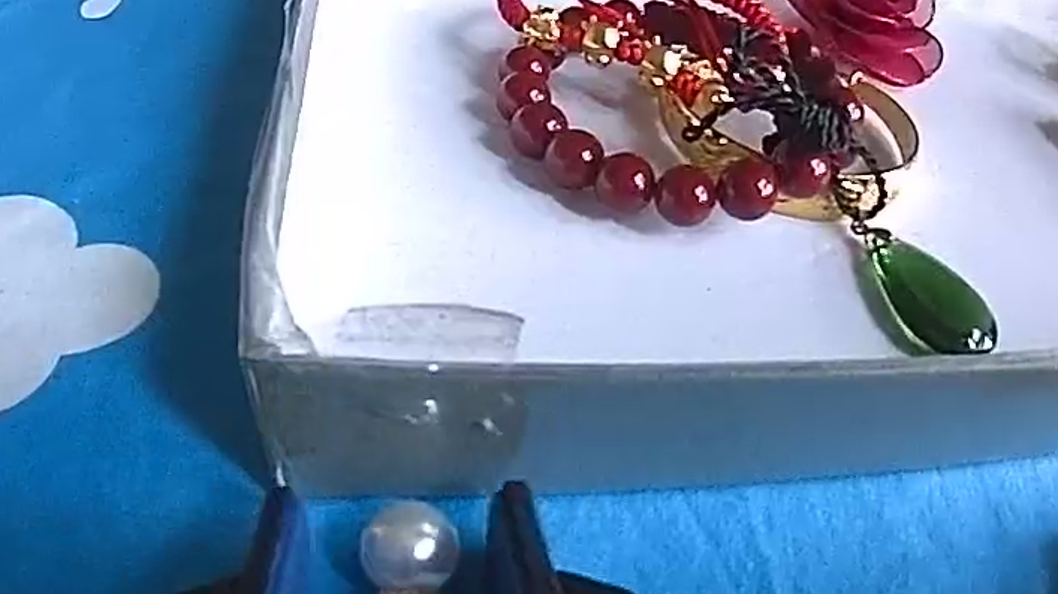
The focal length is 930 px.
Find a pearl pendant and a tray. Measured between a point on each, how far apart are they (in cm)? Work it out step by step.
Pearl pendant: at (407, 554), depth ~ 12.0 cm
Tray: at (704, 424), depth ~ 12.1 cm
Offset across the image ~ 4.4 cm
Depth offset = 12.1 - 12.0 = 0.1 cm
Straight-line distance = sqrt(offset across the image**2 + depth offset**2) = sqrt(4.4**2 + 0.1**2) = 4.4 cm
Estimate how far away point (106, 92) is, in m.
0.22
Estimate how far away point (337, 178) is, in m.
0.18
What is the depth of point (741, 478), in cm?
13.4
